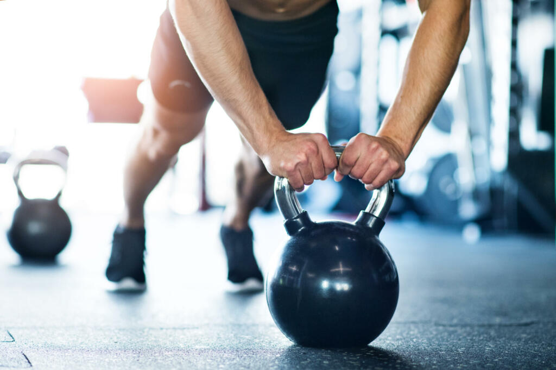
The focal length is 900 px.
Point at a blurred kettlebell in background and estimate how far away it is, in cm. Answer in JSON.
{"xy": [40, 214], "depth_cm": 240.0}
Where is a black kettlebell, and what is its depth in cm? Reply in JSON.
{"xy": [332, 275], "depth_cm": 135.2}
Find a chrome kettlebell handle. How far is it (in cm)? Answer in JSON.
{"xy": [296, 209], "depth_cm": 142.6}
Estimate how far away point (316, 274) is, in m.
1.36
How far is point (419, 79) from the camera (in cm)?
150.6
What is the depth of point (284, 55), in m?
1.77
